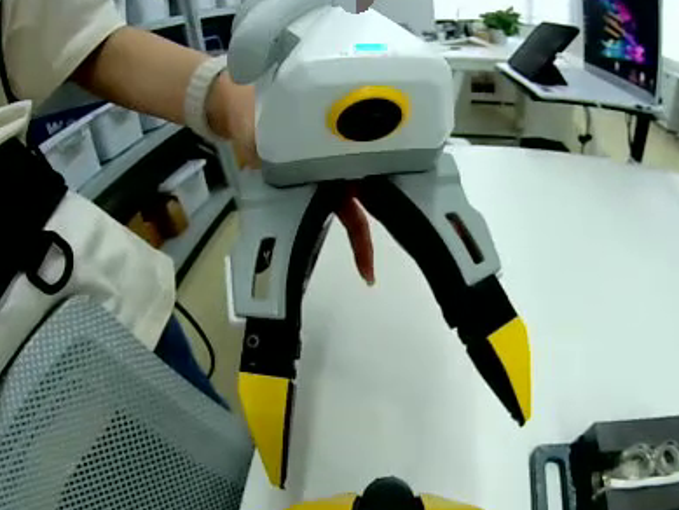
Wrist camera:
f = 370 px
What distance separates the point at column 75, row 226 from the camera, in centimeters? The point at column 75, row 226 sits about 19.0 centimeters away.
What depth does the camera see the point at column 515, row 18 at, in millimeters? Its depth is about 2402 millimeters.
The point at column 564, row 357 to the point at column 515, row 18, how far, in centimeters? That's roughly 328.2 centimeters.
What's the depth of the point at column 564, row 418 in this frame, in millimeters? I'd estimate 197 millimeters.
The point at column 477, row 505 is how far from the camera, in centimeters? Close to 16.7 centimeters.
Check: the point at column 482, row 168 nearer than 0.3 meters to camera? No
